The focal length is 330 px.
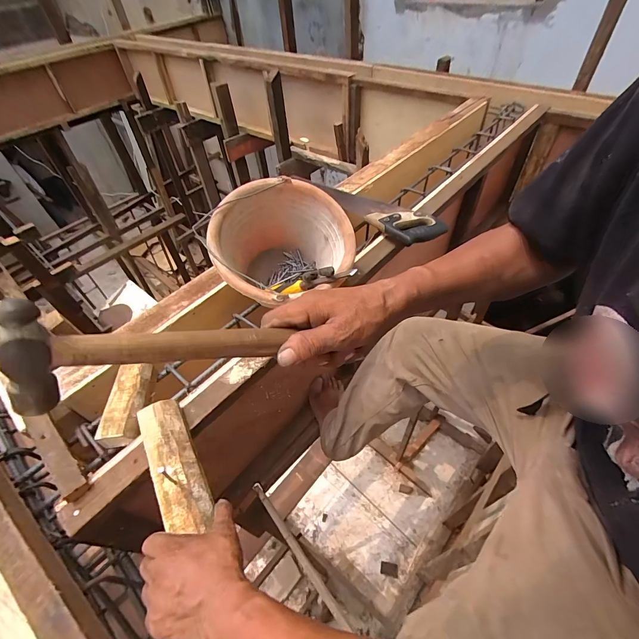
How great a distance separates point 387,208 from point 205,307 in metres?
0.503

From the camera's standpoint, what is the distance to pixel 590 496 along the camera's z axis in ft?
1.171

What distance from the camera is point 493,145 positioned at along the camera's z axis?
1.028 metres

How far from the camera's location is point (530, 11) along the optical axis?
74.02 inches

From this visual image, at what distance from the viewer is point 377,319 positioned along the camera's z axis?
1.042 feet

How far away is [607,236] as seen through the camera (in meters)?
0.258

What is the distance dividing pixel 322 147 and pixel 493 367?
1.936 meters

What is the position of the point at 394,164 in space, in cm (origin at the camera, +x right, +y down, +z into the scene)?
(22.5, -46.5, 100.3)

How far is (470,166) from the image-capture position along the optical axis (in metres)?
0.951

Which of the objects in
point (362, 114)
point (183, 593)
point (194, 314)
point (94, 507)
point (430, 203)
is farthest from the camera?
point (362, 114)

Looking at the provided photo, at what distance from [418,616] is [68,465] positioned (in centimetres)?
52.2

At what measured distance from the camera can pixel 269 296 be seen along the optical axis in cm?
54.5

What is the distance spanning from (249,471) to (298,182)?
671mm

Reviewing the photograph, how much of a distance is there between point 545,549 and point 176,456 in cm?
45.5

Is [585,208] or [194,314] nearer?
[585,208]

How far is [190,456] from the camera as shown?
458mm

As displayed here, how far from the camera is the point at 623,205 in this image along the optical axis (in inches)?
9.49

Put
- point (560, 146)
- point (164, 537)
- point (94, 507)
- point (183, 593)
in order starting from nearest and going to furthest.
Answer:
point (183, 593), point (164, 537), point (94, 507), point (560, 146)

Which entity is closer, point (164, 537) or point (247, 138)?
point (164, 537)

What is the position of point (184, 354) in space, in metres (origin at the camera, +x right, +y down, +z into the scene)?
(-0.105, 0.027, 0.260)

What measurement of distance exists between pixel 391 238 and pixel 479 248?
38.5 cm

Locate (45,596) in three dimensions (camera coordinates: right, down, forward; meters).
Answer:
(-0.288, 0.291, 0.351)

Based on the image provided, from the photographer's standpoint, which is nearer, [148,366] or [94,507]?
[94,507]
